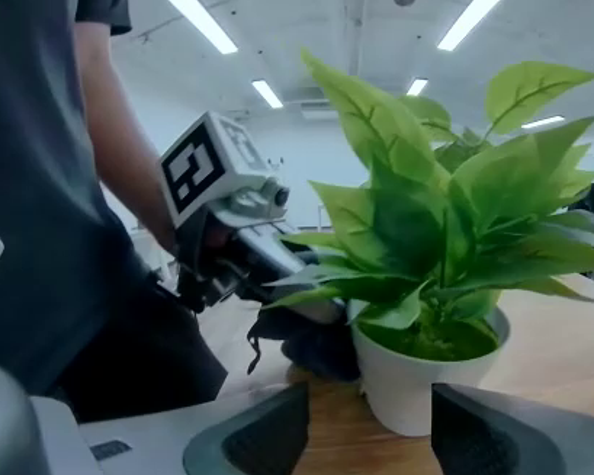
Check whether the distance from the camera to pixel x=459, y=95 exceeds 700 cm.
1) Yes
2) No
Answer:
2
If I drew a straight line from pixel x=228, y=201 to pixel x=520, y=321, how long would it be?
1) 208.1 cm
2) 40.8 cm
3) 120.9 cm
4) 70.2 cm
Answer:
2
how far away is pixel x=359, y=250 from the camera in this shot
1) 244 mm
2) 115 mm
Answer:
2
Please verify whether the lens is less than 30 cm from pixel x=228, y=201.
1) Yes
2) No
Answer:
1
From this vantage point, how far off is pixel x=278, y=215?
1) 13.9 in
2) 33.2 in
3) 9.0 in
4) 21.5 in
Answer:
3
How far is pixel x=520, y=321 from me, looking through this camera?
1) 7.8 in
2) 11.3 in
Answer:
1
